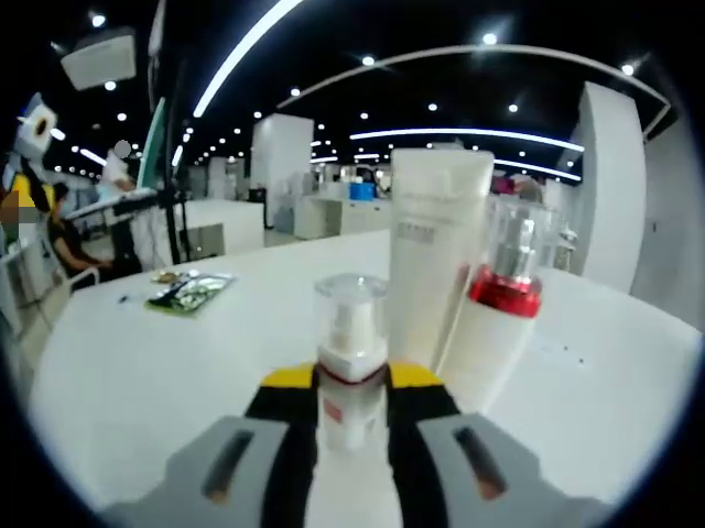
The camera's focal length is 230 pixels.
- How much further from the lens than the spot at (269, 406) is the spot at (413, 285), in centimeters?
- 5.0 cm
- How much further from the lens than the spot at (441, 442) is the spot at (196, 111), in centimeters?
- 290.7 cm
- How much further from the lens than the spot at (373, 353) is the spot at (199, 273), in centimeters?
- 29.9 cm
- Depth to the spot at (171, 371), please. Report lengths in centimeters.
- 15.3 cm
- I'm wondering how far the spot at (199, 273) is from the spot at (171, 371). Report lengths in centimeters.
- 28.0 cm
